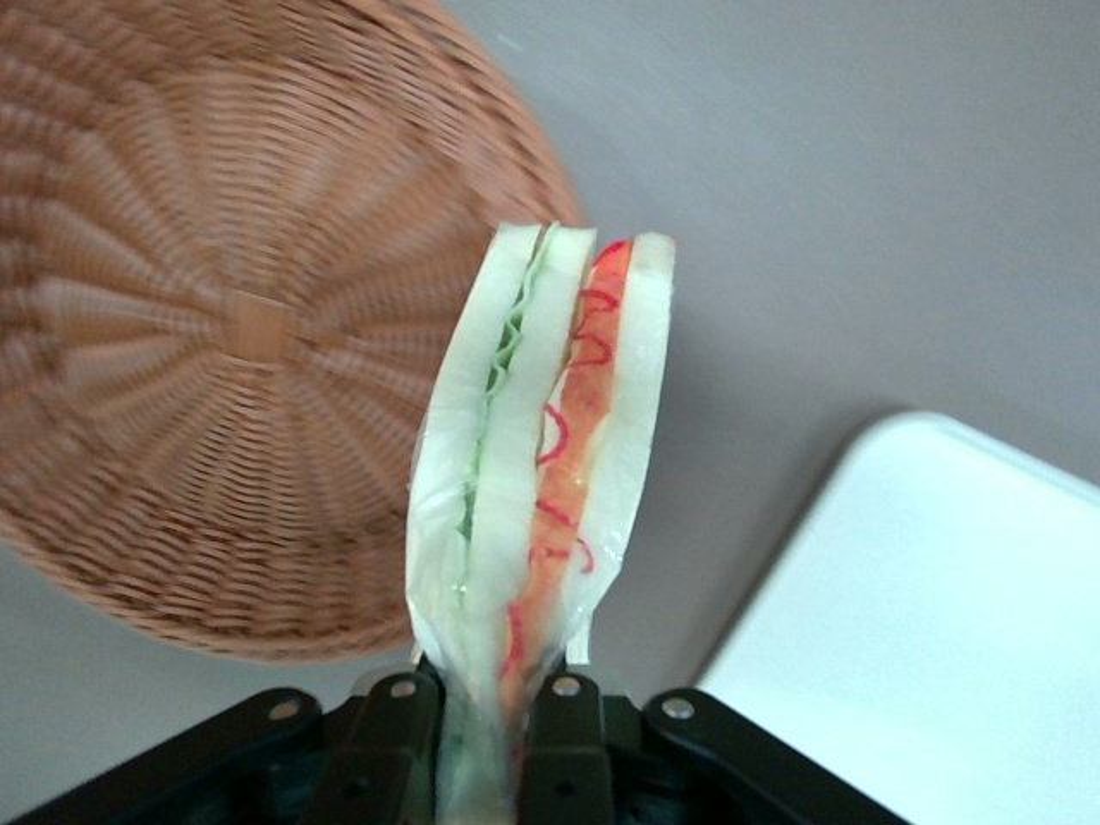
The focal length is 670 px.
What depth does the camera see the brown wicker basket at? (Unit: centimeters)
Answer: 28.7 cm
